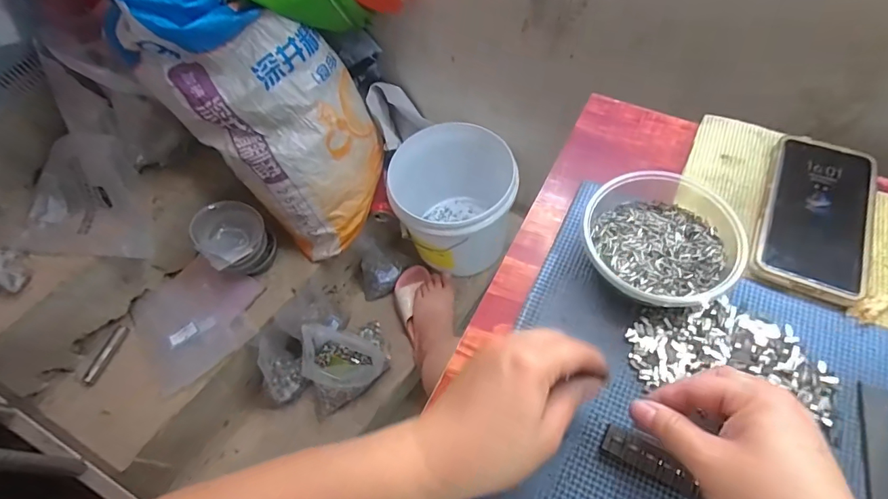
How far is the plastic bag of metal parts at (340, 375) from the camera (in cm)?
93.3
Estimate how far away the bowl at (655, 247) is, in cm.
35.4
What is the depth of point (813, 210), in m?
0.367
